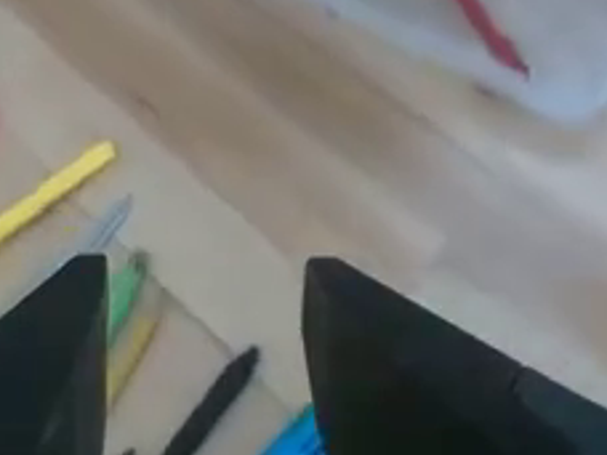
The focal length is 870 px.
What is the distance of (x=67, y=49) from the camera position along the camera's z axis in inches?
15.96

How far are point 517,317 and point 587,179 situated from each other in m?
0.059

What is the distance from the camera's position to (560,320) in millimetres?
344

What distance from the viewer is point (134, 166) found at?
15.13 inches

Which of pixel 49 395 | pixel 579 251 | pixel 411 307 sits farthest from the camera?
pixel 579 251

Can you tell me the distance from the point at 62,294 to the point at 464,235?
278 millimetres

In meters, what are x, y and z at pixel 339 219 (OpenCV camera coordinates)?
(0.013, -0.004, 0.365)

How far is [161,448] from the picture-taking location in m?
0.352

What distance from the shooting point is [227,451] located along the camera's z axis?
348 mm

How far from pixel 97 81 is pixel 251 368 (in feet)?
0.500

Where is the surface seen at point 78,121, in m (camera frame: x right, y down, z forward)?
(-0.105, -0.049, 0.395)

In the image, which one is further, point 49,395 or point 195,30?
point 195,30

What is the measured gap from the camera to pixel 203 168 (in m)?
0.379

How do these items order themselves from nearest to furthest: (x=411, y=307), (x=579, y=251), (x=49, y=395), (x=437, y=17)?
(x=49, y=395)
(x=411, y=307)
(x=579, y=251)
(x=437, y=17)

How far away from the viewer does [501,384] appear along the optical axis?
0.078 meters

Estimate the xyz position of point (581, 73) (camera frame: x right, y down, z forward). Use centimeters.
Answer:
(10.5, -6.1, 36.1)

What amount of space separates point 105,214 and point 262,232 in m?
0.072

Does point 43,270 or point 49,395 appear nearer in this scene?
point 49,395

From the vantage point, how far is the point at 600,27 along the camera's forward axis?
0.365 m

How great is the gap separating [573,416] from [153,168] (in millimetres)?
324

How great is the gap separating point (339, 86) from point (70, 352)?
0.313m

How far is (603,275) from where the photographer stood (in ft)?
1.132

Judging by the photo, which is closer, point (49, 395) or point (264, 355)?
point (49, 395)
